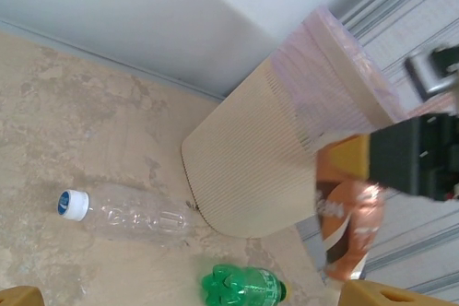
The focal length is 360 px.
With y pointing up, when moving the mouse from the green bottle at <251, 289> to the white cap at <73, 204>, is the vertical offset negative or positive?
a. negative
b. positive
b
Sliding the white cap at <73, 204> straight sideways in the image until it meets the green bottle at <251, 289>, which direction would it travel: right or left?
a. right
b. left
a
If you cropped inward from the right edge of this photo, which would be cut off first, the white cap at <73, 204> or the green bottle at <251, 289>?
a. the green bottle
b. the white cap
a
